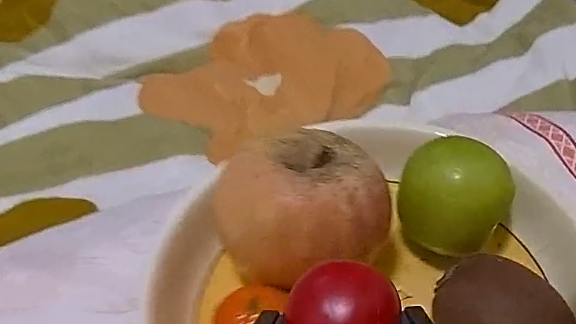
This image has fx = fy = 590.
1. If this image were projected onto a thin screen and watched from in front of the screen, would the green apple appear to the left or right of the small orange near (237, 310)?
right
2. If the small orange near (237, 310) started tipping sideways toward the green apple, which side of the small orange near (237, 310), right or left as the camera sees it, would need a brace?
right
